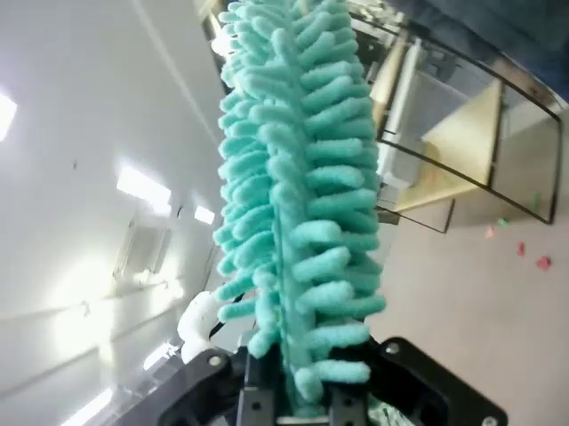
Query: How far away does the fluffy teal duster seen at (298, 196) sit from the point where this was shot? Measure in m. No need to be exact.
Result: The depth is 0.11m.
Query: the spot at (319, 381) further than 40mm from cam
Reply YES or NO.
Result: YES
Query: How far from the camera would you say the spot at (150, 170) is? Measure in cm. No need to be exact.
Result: About 261cm from the camera.
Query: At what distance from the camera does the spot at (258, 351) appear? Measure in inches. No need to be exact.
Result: Its depth is about 4in.
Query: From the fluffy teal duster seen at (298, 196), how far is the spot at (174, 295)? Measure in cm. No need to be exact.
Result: approx 432cm
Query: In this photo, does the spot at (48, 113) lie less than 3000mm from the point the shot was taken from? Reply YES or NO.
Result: YES
